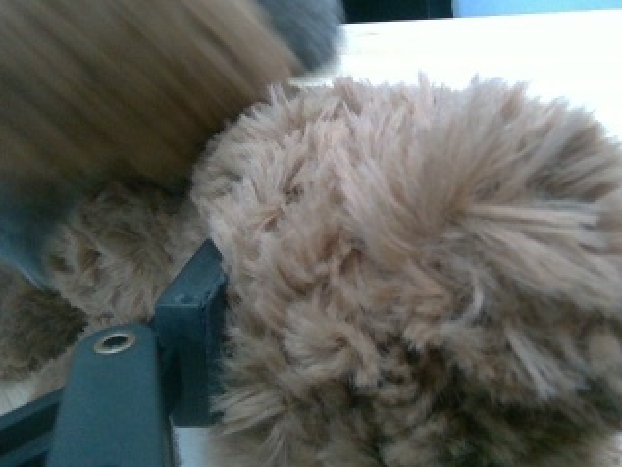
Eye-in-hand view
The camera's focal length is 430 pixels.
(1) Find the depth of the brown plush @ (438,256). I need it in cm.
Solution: 6.5 cm
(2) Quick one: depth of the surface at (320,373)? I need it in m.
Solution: 0.067 m
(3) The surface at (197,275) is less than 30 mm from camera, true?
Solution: no
